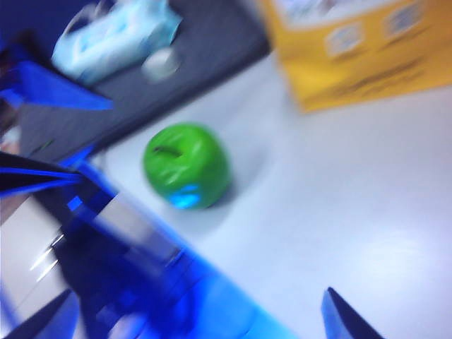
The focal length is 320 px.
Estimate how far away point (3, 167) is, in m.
0.209
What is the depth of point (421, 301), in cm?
20.5
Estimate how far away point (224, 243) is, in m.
0.289
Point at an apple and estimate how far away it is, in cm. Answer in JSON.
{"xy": [186, 166], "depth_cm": 27.0}
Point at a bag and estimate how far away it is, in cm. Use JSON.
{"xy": [360, 49], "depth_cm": 24.9}
